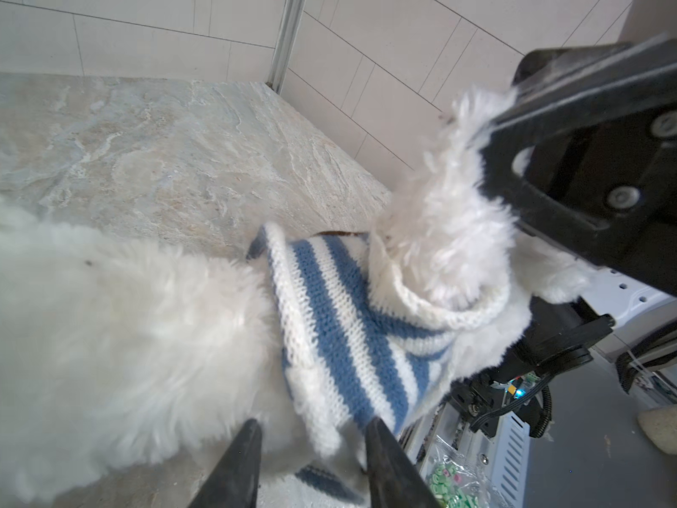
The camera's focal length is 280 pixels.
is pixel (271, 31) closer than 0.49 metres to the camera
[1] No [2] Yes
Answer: 1
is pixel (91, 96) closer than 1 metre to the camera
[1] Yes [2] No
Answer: 1
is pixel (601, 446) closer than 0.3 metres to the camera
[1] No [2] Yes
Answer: 1
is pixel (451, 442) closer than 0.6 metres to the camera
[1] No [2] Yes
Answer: 2
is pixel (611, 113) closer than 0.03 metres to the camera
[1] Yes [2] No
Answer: 2
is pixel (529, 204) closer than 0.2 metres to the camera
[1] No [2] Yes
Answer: 2
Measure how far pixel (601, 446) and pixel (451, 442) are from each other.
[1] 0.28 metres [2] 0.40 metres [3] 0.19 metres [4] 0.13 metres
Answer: 1
